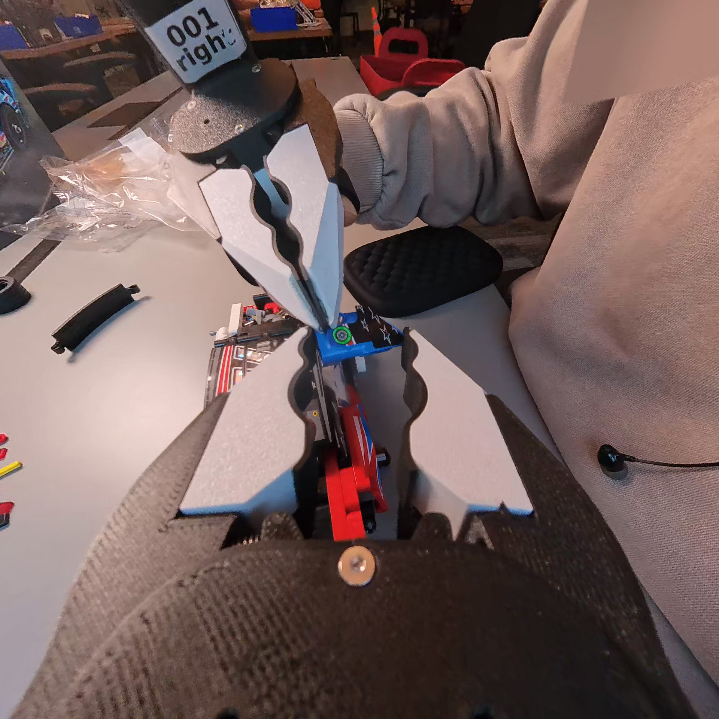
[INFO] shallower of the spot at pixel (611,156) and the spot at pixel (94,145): the spot at pixel (611,156)
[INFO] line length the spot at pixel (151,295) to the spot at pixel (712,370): 47.6 cm
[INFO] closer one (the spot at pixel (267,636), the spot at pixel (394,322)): the spot at pixel (267,636)
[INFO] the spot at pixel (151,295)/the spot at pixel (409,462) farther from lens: the spot at pixel (151,295)
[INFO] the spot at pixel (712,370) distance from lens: 14.1 cm
